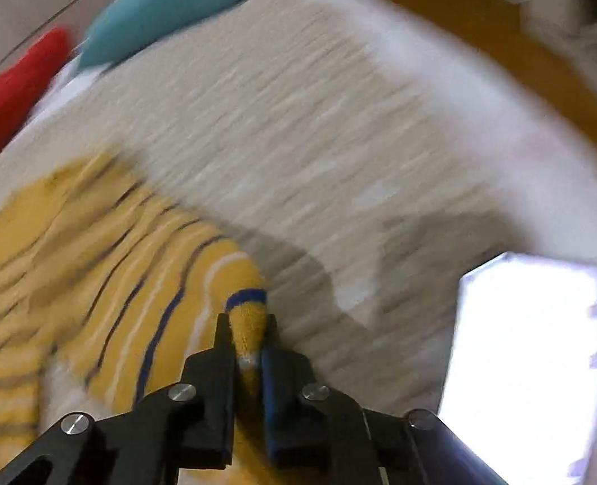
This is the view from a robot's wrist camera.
Q1. What depth would a depth sensor at the camera report for the glowing screen @ (522, 375)?
A1. 13 cm

Q2. What depth would a depth sensor at the camera report for the point at (438, 360)?
A2. 15 cm

Q3. What depth would a depth sensor at the camera report for the point at (187, 90)?
A3. 38 cm

Q4. What depth would a depth sensor at the camera report for the point at (364, 266)?
A4. 19 cm

Q5. What depth would a depth sensor at the camera report for the point at (205, 382)?
A5. 9 cm

Q6. What depth would a depth sensor at the camera report for the point at (527, 355)?
A6. 13 cm

Q7. How far away from the viewer does the point at (148, 441) sit?
A7. 6 cm

